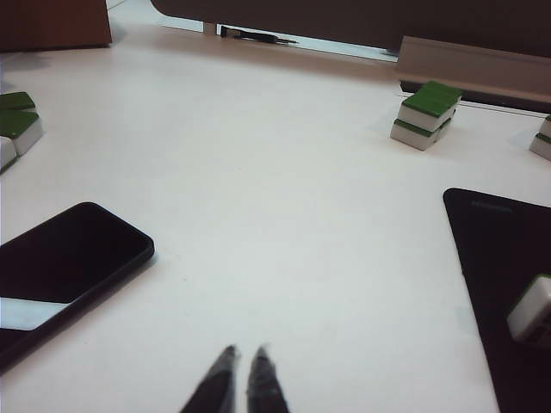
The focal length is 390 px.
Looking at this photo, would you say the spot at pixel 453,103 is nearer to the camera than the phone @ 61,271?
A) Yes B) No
B
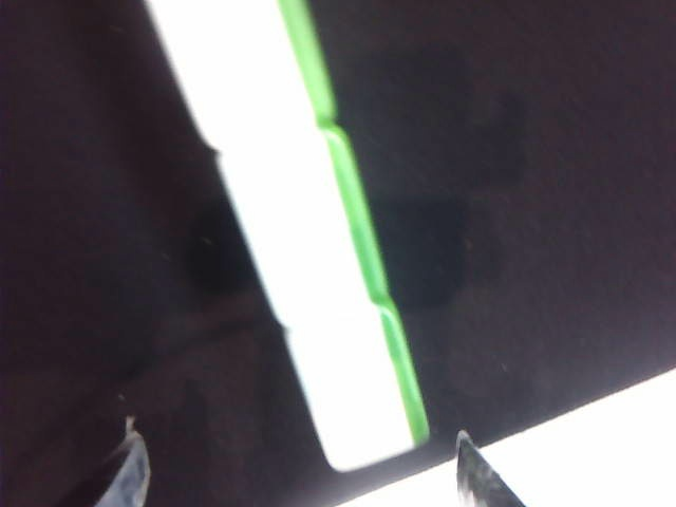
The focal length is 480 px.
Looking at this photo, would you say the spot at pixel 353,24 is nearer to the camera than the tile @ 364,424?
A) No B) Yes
A
